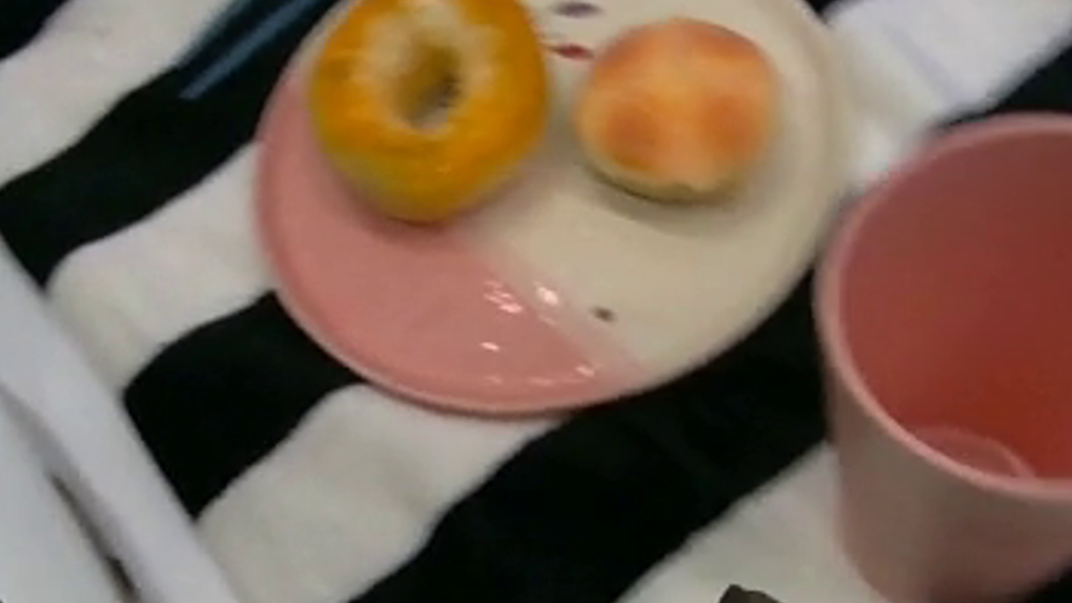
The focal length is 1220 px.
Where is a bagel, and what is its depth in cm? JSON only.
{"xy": [430, 81], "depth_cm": 41.9}
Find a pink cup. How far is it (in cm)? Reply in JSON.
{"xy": [1061, 313], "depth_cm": 28.9}
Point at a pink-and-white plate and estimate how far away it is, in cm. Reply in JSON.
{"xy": [571, 295], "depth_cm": 40.0}
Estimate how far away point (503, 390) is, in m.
0.391
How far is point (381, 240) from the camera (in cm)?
42.7
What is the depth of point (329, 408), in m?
0.406
